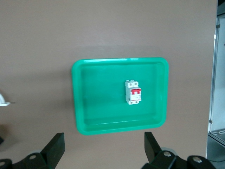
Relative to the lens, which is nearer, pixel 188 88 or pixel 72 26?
pixel 72 26

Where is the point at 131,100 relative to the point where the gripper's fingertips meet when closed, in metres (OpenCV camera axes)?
(0.069, -0.009, 0.277)

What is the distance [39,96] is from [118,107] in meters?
0.275

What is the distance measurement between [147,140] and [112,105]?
0.370m

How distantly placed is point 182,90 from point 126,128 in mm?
264

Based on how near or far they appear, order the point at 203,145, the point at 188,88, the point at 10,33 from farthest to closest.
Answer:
the point at 203,145 > the point at 188,88 > the point at 10,33

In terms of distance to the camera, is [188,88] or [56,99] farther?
[188,88]

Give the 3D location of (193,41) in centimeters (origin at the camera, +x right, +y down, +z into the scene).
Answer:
(30.1, -16.4, 50.6)

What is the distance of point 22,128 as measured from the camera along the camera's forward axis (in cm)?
46.4

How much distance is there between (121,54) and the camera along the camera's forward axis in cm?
47.3

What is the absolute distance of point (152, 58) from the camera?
0.465 meters

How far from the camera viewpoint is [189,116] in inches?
22.37

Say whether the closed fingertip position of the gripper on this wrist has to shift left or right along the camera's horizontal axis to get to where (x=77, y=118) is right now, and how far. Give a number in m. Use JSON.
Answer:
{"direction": "left", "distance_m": 0.110}

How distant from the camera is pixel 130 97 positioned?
1.445 feet

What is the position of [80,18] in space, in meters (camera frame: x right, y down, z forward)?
(-0.105, -0.212, 0.428)

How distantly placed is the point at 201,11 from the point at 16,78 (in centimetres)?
68.0

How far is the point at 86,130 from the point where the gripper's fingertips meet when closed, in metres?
0.343

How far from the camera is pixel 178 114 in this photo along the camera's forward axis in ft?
1.828

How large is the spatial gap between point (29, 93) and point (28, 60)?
109 mm

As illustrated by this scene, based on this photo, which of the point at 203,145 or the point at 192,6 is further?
the point at 203,145

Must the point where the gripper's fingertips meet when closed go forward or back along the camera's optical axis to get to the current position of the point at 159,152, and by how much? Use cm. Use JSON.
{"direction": "back", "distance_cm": 5.3}

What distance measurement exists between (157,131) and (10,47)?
600 millimetres

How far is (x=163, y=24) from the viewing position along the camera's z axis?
476 mm

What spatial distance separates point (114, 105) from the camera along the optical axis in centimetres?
50.4

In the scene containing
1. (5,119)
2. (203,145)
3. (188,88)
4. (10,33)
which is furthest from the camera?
(203,145)

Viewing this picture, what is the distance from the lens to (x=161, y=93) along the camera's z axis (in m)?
0.504

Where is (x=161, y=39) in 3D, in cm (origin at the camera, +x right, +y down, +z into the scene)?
(17.1, -16.4, 48.5)
